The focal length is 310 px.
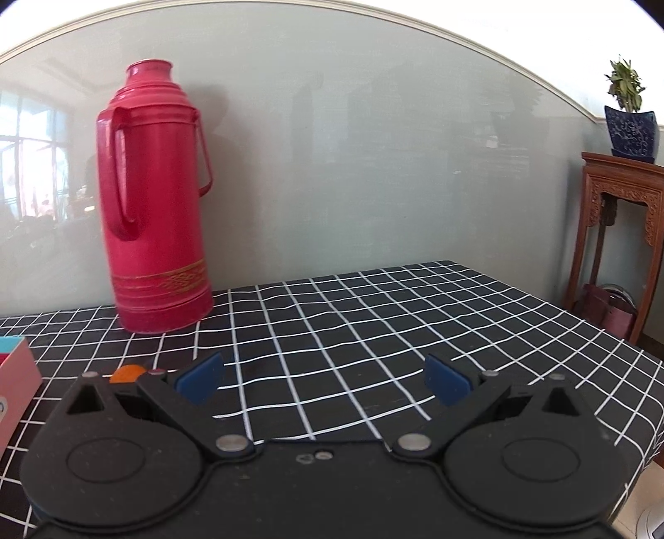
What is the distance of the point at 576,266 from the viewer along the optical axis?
71.5 cm

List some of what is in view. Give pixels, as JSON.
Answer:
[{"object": "wooden stand", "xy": [587, 200]}, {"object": "orange", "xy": [125, 374]}, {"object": "potted plant", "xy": [628, 120]}]

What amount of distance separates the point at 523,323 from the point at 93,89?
766 mm

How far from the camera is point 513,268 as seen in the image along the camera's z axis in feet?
2.499

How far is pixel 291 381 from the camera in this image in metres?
0.274

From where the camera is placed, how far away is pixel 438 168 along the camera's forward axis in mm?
590

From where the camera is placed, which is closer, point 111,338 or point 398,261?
point 111,338

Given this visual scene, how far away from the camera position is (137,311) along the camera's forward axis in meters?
0.339

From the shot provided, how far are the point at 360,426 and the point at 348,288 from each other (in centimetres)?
29.6

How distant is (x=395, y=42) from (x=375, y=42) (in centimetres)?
4.8

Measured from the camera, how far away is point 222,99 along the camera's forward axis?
42.3cm

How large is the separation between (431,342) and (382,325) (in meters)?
0.069

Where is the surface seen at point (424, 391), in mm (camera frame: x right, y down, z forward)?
(89, 99, 255)

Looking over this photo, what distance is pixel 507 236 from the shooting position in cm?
71.9

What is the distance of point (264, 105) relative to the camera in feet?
1.472

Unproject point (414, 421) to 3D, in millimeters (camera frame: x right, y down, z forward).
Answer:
(71, 112, 220)

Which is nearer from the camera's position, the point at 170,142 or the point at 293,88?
the point at 170,142

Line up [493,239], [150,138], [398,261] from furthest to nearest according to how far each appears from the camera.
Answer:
1. [493,239]
2. [398,261]
3. [150,138]
